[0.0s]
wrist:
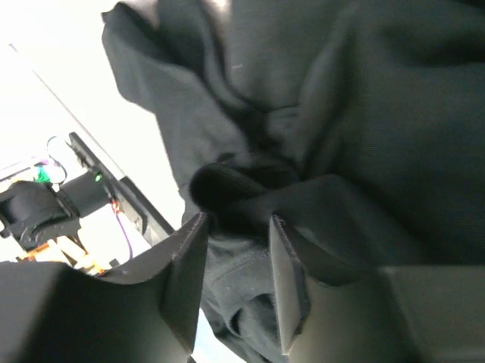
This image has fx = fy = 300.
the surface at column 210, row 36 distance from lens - 0.151 meters
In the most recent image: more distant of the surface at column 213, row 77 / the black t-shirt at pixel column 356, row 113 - the surface at column 213, row 77
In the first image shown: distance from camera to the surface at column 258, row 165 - 0.148 meters
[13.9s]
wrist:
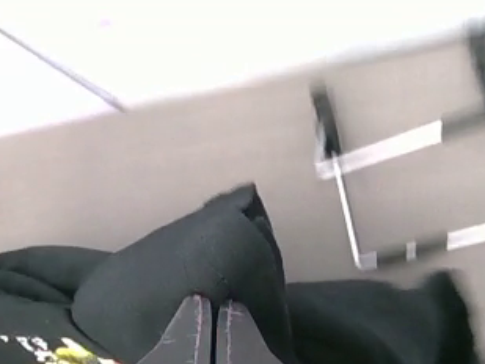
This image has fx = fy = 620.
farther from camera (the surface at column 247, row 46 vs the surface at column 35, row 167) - the surface at column 35, row 167
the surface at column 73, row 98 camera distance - 0.715 meters
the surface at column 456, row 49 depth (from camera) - 0.574 meters
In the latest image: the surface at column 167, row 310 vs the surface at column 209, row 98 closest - the surface at column 167, row 310
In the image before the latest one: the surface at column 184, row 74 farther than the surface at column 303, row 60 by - 0.039 meters
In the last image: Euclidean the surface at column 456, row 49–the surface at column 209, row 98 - 0.254 meters
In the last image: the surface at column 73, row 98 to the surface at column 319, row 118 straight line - 0.298 meters
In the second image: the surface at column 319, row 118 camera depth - 0.588 meters
